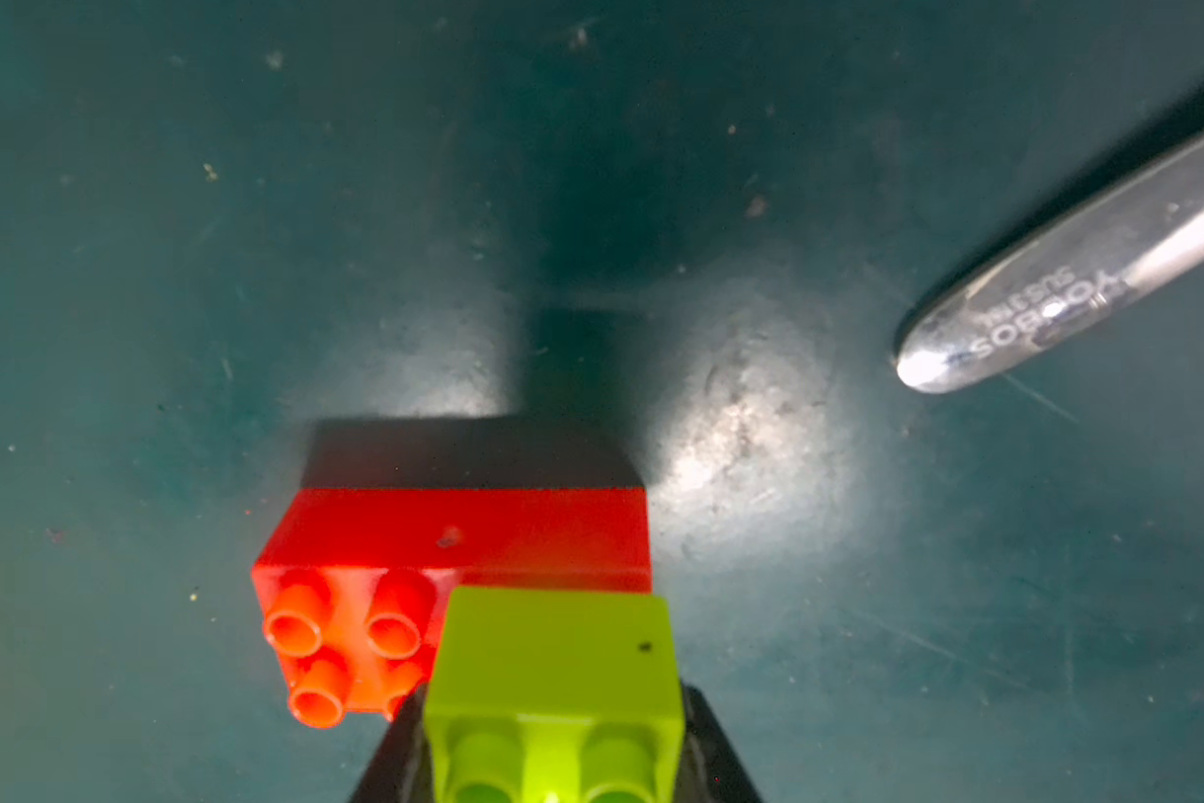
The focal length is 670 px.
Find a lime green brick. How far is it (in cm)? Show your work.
Location: (556, 712)
Edges: (434, 771), (675, 771)
Apparent span = 675 - 434 = 241 px
Physical span ≈ 2.9 cm
Distance = focal length · physical span / apparent span = 670 · 2.9 / 241 = 8.1 cm
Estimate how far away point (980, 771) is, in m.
0.136
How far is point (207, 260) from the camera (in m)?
0.103
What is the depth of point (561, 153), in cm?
9.2
